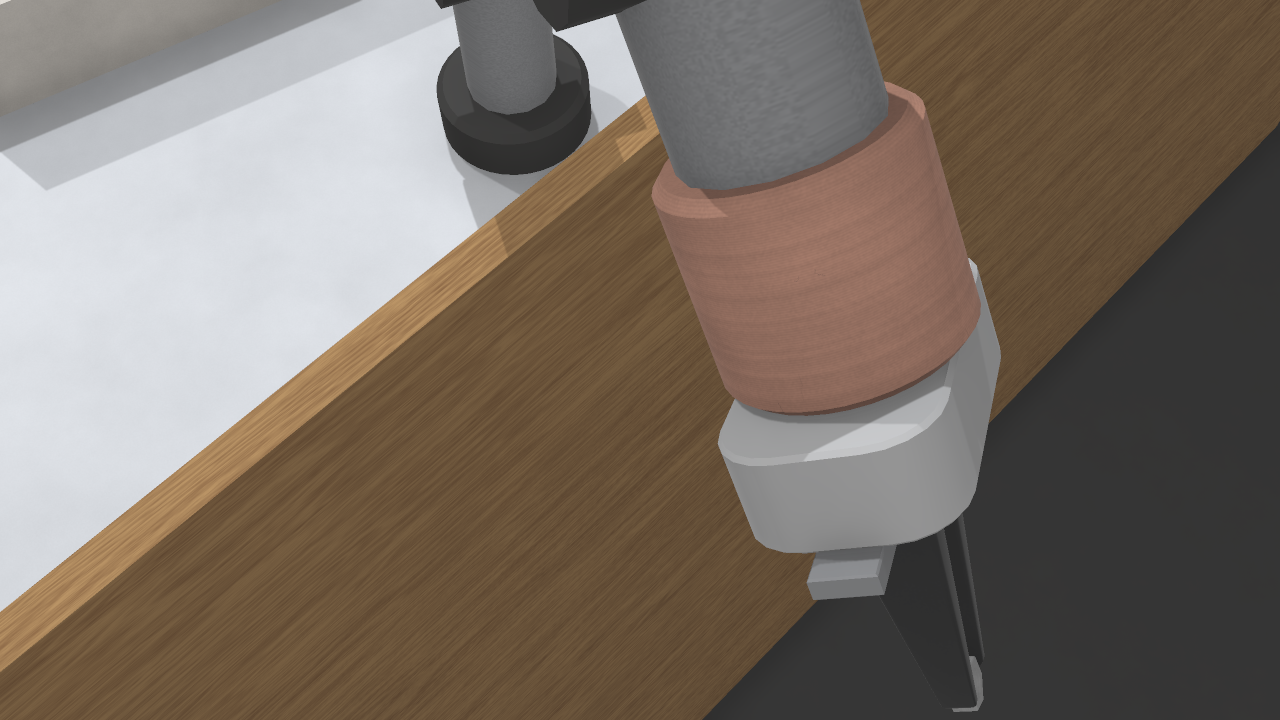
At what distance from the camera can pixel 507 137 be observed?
0.78 m

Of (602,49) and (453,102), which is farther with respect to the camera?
(602,49)

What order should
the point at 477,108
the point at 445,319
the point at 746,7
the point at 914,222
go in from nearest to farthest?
1. the point at 746,7
2. the point at 914,222
3. the point at 445,319
4. the point at 477,108

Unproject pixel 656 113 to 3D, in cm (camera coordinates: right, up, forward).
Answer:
(0.4, 5.3, 31.3)

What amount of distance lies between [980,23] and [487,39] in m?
0.32

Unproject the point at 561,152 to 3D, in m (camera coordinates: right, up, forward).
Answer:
(-0.044, 0.116, 0.805)

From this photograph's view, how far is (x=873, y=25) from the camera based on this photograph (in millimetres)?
753

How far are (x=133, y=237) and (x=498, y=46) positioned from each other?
0.23 m

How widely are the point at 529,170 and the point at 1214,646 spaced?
1.18m

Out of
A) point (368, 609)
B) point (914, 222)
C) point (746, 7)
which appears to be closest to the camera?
point (746, 7)

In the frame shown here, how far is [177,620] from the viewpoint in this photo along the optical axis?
604mm

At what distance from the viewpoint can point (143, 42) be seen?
0.85m

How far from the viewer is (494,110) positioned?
0.79 meters

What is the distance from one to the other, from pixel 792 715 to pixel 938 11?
3.273ft

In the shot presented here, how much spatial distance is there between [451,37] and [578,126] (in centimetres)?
11.8

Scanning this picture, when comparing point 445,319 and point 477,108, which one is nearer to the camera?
point 445,319

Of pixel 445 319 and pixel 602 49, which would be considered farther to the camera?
pixel 602 49

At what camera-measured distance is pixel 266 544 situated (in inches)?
24.40

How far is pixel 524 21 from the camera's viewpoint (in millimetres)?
732

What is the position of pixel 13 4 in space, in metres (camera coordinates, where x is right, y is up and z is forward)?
(-0.341, 0.193, 0.786)

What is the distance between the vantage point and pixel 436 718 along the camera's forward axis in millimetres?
931

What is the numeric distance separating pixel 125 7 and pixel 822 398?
2.109 feet

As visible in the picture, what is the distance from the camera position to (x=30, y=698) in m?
0.56
